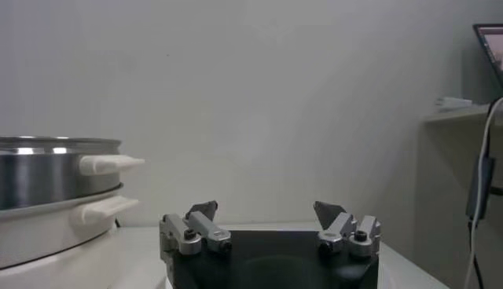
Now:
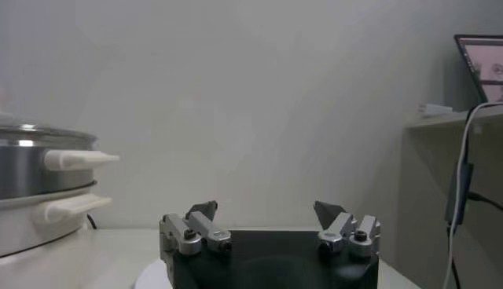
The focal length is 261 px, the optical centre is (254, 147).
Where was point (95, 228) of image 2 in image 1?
[119, 226]
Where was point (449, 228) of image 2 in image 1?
[471, 223]
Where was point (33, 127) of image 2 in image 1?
[64, 136]
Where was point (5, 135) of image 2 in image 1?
[41, 144]
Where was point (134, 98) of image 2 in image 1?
[152, 101]
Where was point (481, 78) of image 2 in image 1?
[501, 68]
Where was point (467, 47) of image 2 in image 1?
[486, 37]
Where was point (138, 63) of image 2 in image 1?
[155, 66]
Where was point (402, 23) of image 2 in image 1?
[418, 16]
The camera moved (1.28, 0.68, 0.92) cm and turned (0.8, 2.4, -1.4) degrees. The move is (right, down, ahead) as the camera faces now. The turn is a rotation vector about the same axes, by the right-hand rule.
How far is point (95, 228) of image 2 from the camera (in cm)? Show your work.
Same point in image 1: (119, 226)
Lens distortion: small
With the camera's turn undone = (119, 226) rotated by (-0.8, -2.4, 1.4) degrees = (102, 228)
Shift in x = 102 − 95 = 7 px, too small to triangulate
Estimated depth ≈ 65.2 cm
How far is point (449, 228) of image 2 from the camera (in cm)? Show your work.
Same point in image 1: (471, 223)
Lens distortion: small
With the camera's turn undone = (471, 223) rotated by (-0.8, -2.4, 1.4) degrees = (452, 229)
Shift in x = 452 − 449 = 3 px, too small to triangulate
Estimated depth ≈ 49.1 cm
